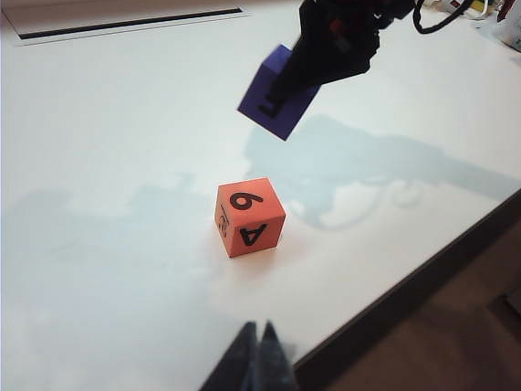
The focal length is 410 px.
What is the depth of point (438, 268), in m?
1.363
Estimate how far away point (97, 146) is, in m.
0.462
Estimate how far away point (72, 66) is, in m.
0.552
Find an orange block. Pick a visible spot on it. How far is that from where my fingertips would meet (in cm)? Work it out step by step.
Where the fingertips would meet: pixel (259, 339), depth ≈ 9.5 cm
Orange block: pixel (250, 215), depth ≈ 37.8 cm
Ahead = object depth - fingertip depth = 37.8 - 9.5 = 28.3 cm
Right of the fingertips ≈ -3.6 cm
Down from the fingertips ≈ 0.1 cm
Distance = sqrt(ahead^2 + right^2 + down^2) = sqrt(28.3^2 + (-3.6)^2 + 0.1^2) = 28.5 cm
